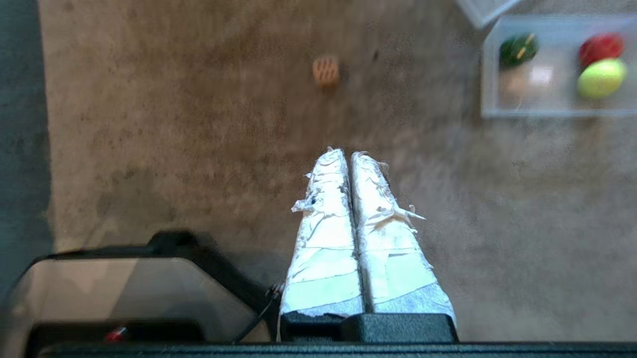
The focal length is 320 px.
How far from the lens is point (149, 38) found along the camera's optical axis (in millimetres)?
720

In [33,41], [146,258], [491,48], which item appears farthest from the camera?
[33,41]

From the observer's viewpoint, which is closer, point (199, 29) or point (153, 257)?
point (153, 257)

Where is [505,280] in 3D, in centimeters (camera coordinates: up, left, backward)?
(-21.4, -40.8, -70.5)

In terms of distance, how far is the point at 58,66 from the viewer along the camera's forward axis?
73.4cm

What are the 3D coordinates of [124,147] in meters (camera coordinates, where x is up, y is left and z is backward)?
(0.081, 0.449, -0.732)

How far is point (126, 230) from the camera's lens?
0.740 metres

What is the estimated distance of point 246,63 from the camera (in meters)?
0.709

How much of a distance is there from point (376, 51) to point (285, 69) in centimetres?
20.2

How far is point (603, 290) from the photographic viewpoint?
696mm

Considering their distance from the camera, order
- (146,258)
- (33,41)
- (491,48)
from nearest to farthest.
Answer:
(146,258) < (491,48) < (33,41)

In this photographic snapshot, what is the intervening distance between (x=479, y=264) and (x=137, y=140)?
0.816m

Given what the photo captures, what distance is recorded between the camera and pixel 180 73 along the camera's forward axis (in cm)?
71.9

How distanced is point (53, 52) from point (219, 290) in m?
0.705

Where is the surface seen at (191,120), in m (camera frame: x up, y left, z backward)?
(0.141, 0.289, -0.721)

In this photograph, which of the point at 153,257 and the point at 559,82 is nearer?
the point at 153,257

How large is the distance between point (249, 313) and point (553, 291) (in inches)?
25.91

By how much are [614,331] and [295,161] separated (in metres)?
0.790

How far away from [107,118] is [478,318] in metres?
0.957

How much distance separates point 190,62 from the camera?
71.6 centimetres

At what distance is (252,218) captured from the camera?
2.370ft

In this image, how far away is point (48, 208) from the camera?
0.747 metres

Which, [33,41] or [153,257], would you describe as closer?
[153,257]
